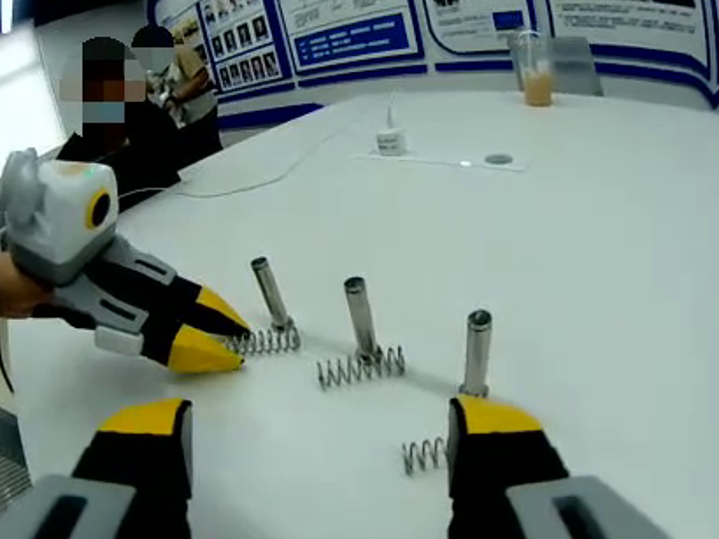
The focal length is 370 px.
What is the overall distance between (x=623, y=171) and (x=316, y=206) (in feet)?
1.337

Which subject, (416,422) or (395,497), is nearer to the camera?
(395,497)

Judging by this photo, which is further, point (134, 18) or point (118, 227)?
point (134, 18)

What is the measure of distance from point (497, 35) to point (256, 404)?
222.8 cm

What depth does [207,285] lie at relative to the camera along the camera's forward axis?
0.333 meters

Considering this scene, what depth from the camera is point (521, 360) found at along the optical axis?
0.663 ft

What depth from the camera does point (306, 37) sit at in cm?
243.9

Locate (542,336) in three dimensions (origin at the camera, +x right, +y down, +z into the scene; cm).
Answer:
(11.7, 4.4, 21.2)

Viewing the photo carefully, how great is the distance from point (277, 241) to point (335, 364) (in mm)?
192

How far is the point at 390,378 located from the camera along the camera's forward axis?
0.212 m

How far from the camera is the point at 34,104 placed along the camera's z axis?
2.725m

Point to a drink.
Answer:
[539,78]

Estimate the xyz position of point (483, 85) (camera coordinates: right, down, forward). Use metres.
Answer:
(0.786, -1.098, 1.970)

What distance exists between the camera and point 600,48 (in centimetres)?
139.7

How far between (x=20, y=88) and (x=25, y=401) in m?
4.796

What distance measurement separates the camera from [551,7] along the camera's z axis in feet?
4.636

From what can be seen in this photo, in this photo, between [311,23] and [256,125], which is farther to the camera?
[256,125]

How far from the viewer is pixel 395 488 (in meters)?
0.153
